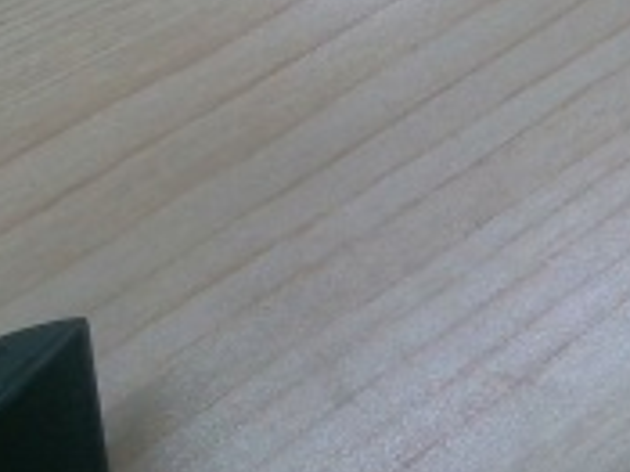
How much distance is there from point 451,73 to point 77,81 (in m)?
0.063

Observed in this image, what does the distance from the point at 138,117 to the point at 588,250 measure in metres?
0.075

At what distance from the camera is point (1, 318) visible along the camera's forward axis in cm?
11.7

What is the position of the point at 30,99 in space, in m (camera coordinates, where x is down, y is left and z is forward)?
(-0.022, 0.046, 0.137)

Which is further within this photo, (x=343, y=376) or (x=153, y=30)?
(x=153, y=30)

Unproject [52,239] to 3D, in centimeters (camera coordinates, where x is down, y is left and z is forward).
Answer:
(0.1, 3.9, 12.3)

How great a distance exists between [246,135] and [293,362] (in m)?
0.040

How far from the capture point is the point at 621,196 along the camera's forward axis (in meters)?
0.117

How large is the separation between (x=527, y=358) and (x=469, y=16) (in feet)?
0.209

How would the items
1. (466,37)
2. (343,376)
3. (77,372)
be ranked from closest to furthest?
(77,372)
(343,376)
(466,37)

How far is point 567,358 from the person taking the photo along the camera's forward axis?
105mm

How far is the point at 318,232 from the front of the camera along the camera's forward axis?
0.391 ft

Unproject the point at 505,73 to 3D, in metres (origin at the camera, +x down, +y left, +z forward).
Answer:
(-0.027, -0.032, 0.131)

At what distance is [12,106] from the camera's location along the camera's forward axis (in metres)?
0.137

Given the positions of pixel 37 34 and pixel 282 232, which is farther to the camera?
pixel 37 34

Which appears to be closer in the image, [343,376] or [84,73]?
[343,376]

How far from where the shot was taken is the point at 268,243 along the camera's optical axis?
0.119 meters

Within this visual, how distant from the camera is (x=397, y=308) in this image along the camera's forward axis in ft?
0.367

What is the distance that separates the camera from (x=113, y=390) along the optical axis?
11.0cm

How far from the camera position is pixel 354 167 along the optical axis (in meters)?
0.124

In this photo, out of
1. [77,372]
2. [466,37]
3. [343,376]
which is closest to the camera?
[77,372]

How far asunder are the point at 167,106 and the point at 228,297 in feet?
0.122
